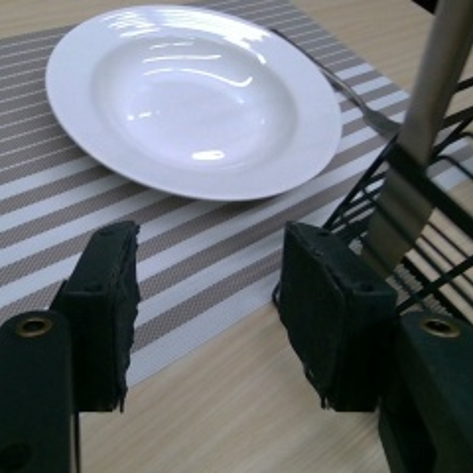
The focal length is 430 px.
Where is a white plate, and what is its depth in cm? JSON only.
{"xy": [194, 103], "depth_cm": 33.5}
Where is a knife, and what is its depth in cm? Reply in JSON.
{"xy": [464, 18], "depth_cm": 10.7}
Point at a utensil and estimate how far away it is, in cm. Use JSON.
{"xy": [385, 125], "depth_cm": 36.6}
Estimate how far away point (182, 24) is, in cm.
35.4
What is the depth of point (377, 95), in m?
0.396
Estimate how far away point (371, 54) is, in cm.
43.7
